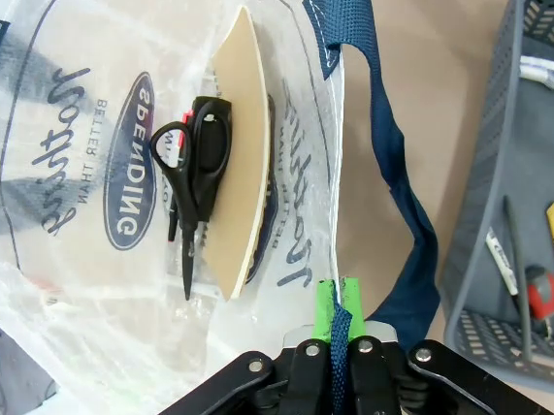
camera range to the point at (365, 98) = 32.0 centimetres
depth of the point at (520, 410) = 6.2 centimetres
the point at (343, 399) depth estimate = 9.8 centimetres
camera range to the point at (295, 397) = 8.2 centimetres
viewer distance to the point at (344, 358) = 10.4 centimetres
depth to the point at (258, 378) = 9.0 centimetres
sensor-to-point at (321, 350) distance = 10.1 centimetres
